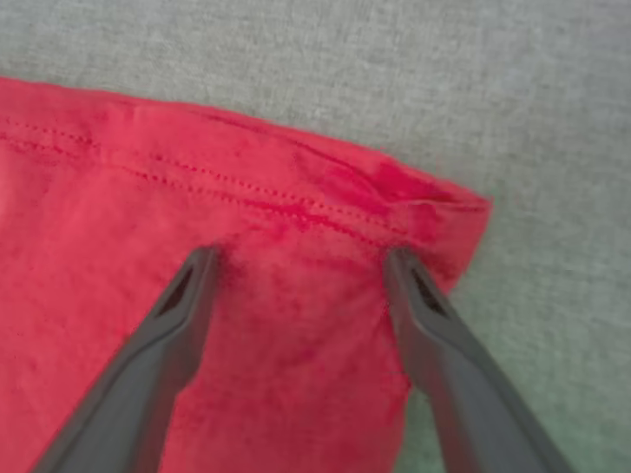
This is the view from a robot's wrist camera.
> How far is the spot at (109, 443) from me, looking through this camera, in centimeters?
6
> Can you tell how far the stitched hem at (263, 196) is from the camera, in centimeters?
12
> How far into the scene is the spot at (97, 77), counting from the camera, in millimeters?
132
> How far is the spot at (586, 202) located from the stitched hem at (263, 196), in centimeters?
8
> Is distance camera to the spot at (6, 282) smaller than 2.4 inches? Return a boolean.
False
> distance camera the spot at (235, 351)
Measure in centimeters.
11
